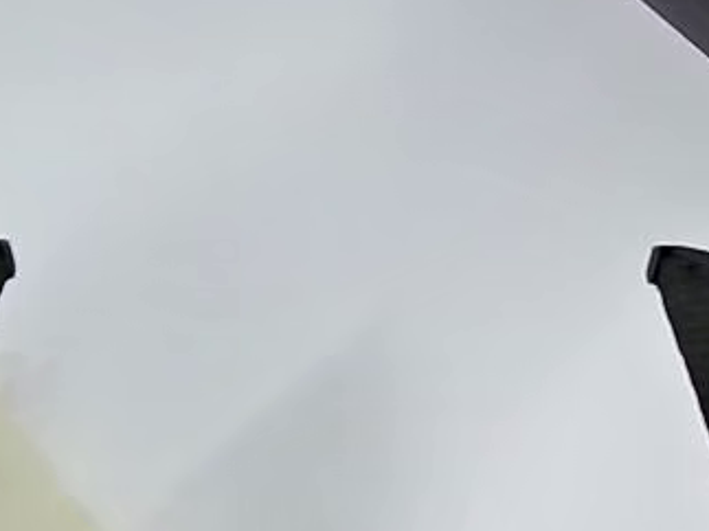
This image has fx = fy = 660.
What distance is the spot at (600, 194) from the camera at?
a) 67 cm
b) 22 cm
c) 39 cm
b)
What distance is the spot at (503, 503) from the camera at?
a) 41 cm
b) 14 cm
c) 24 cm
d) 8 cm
b)
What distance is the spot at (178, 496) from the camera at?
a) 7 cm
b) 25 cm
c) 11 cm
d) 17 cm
c)
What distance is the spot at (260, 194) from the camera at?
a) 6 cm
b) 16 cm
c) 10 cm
b)
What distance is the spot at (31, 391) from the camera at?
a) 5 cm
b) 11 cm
b)
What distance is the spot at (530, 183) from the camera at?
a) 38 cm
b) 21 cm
b)
